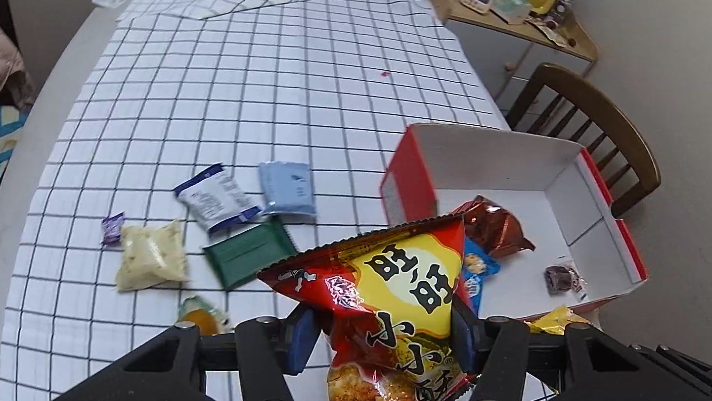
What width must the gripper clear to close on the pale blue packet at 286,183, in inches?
Something like 2.1 in.

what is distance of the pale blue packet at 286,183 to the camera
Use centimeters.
The camera is 40.0 cm from the pale blue packet at 286,183.

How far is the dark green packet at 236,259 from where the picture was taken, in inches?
13.5 in or so.

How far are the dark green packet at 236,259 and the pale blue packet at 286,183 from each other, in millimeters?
Best guess: 103 mm.

